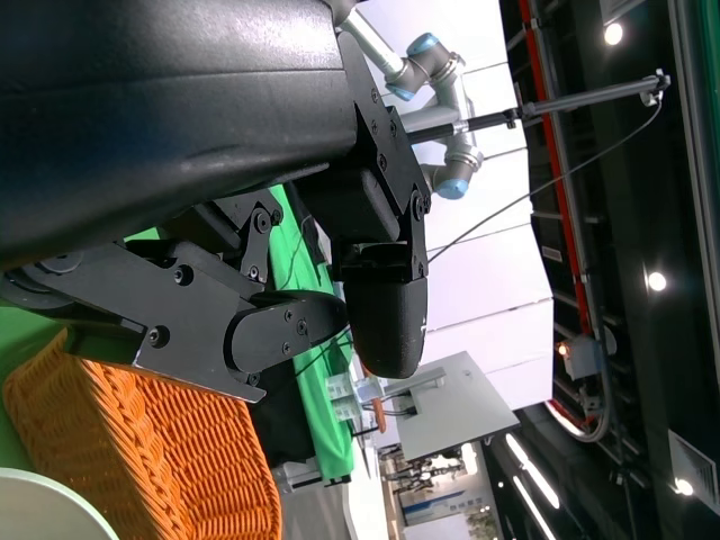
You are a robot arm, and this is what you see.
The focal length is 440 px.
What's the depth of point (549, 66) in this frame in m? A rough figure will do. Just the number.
3.2
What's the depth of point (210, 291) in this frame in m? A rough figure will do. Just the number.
0.1
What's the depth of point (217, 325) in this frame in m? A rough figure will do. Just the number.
0.1
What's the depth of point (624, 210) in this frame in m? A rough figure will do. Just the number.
3.1
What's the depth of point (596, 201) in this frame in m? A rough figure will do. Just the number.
3.6
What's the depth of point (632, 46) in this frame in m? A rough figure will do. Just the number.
2.5
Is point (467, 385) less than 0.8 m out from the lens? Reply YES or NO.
NO.
